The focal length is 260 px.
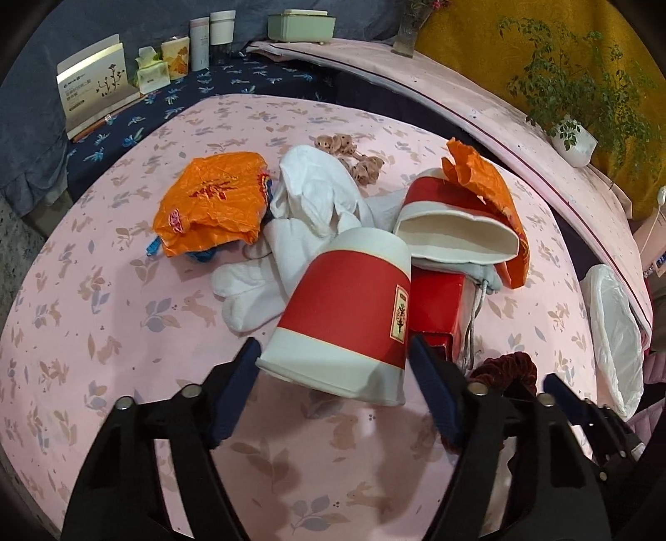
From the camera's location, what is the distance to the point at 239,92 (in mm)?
423

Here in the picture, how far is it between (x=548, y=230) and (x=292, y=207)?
36.9cm

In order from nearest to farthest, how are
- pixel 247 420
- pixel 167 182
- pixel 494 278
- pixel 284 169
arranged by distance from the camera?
pixel 247 420 → pixel 494 278 → pixel 284 169 → pixel 167 182

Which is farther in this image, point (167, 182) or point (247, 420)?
point (167, 182)

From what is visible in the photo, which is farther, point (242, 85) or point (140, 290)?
point (242, 85)

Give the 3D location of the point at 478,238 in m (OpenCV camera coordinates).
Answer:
(0.091, -0.020, 0.144)

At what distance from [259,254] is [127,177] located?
223 mm

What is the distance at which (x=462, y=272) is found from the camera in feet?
0.488

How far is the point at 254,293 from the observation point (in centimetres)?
16.7

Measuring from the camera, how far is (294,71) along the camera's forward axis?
1.799ft

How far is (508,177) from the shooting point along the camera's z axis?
1.119 feet

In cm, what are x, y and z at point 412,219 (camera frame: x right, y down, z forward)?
(4.6, -3.0, 14.3)

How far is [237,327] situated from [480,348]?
0.577 feet

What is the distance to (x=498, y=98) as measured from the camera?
693 millimetres

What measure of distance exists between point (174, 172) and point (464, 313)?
0.999 feet

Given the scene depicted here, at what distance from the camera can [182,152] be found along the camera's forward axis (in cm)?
25.3

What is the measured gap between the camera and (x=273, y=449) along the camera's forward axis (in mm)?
117

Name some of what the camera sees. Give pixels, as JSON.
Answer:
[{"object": "brown toy string", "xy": [350, 154]}]
